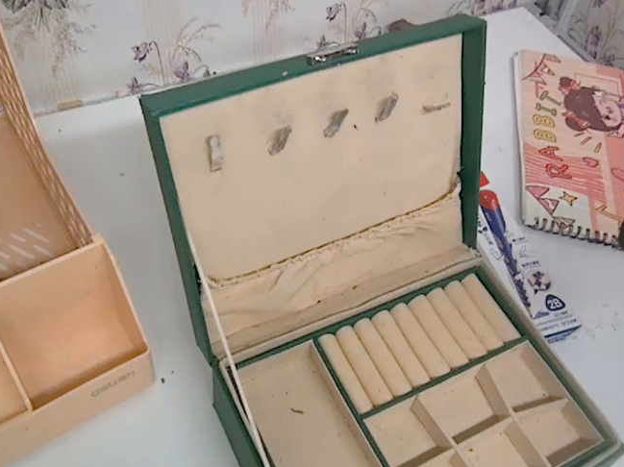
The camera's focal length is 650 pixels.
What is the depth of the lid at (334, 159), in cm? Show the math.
True size ~ 17.4 cm
Opposite edges: (308, 55), (370, 303)
Size in the image = sqrt((370 - 308)**2 + (303 - 55)**2) = 256 px
Distance = focal length * true size / size in the image = 650 * 17.4 / 256 = 44.2 cm
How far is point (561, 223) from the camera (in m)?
0.621
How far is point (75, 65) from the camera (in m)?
0.660
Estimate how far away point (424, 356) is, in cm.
45.9
